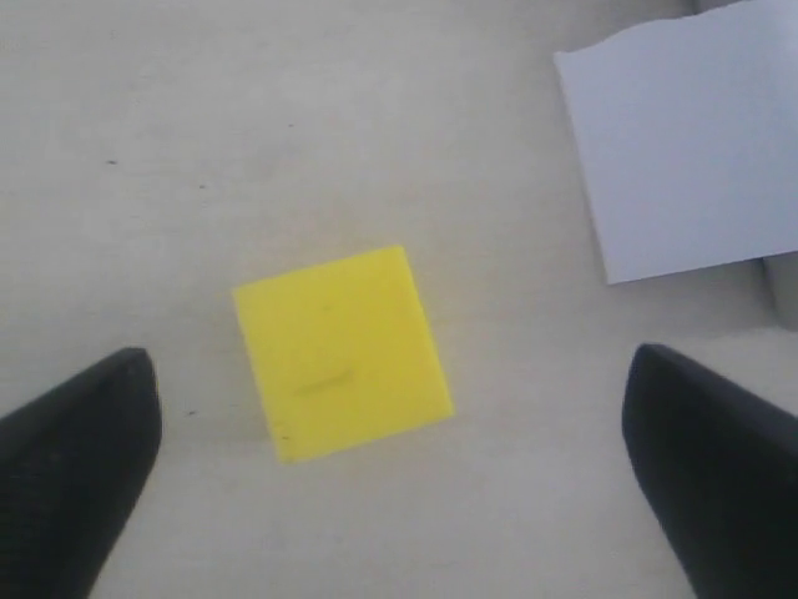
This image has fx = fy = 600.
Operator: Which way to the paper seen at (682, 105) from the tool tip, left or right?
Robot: right
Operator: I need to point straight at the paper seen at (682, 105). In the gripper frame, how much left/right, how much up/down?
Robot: 12.4 cm right, 4.7 cm up
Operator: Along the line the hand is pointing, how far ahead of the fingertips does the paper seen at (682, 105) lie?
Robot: 15.4 cm
